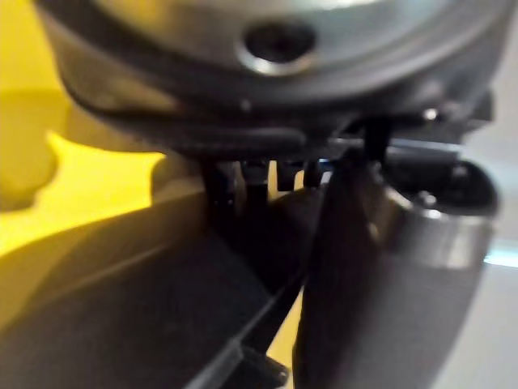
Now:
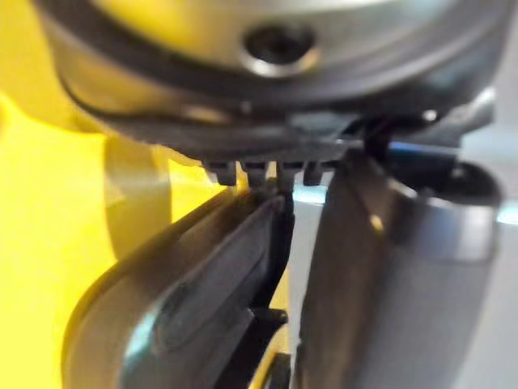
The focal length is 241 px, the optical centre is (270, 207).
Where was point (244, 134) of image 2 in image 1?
on the gripper
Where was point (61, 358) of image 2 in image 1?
out of view
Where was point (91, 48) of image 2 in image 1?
moved
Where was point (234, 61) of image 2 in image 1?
moved
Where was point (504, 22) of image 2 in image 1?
on the gripper
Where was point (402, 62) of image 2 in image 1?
moved
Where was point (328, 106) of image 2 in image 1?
on the gripper
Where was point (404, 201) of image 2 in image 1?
on the gripper
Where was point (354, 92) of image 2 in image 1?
moved
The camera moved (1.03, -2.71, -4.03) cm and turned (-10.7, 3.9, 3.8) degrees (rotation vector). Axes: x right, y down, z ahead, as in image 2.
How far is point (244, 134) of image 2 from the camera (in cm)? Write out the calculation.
Same point in image 1: it moves with the camera, so can't triangulate
Depth ≈ 6.1 cm
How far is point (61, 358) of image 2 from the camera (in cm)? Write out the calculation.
Same point in image 1: out of view, so can't triangulate
Depth ≈ 8.2 cm
